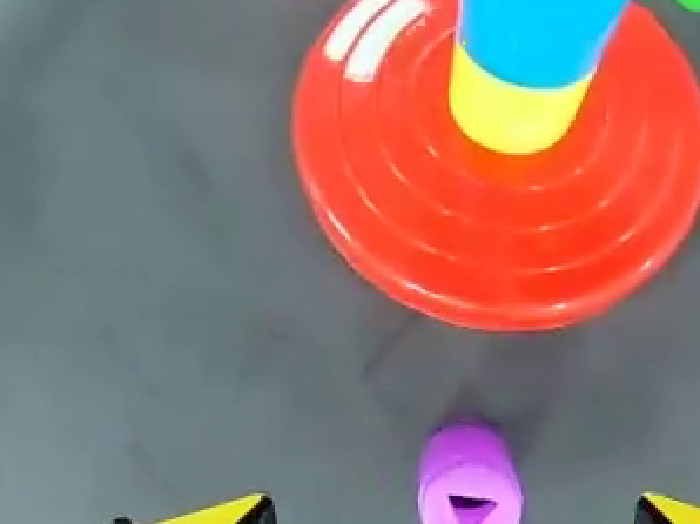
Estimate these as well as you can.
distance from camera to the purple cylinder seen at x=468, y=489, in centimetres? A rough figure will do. 13 centimetres
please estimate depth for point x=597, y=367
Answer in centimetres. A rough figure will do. 17 centimetres
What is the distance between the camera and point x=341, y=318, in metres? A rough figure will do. 0.20 metres
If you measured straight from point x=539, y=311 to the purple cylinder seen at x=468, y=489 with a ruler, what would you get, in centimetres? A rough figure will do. 7 centimetres
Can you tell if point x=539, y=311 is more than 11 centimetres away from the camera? Yes
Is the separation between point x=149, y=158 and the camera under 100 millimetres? No
